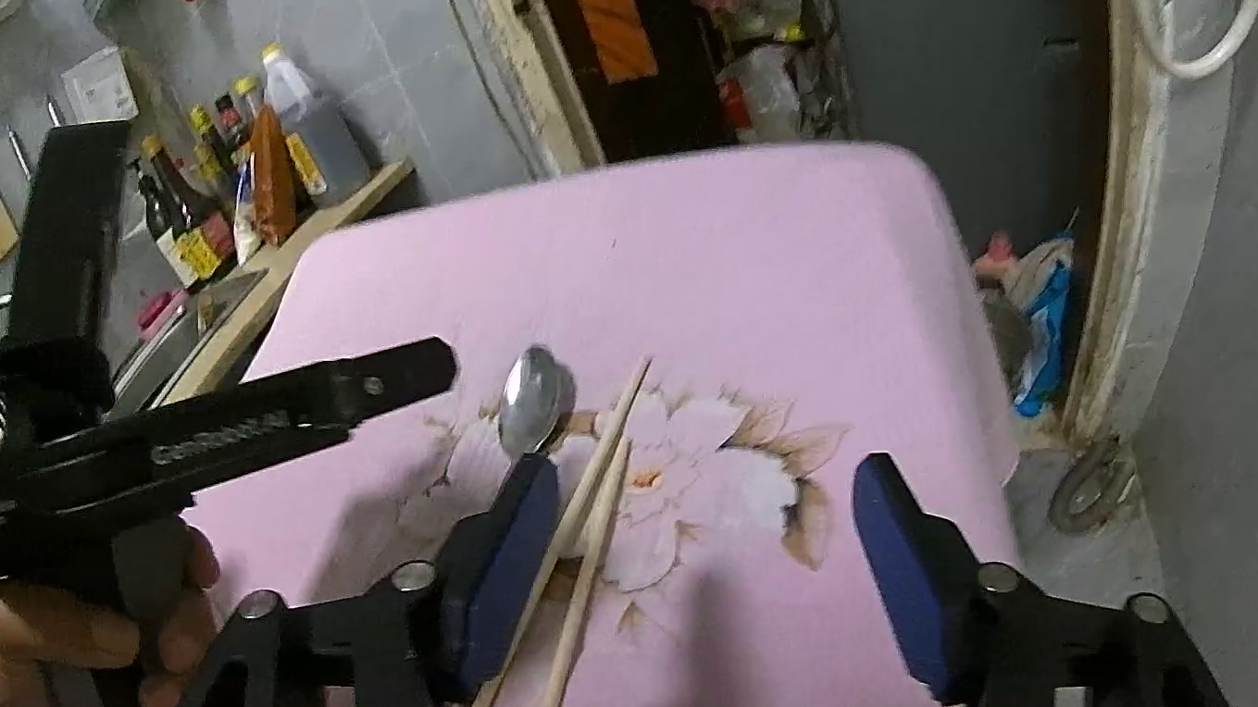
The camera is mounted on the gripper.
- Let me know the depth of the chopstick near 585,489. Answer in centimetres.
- Depth: 21 cm.
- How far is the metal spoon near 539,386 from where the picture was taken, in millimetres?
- Depth: 240 mm.
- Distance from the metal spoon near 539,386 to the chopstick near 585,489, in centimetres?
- ~6 cm
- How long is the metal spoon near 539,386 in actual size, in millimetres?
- I'd say 45 mm.
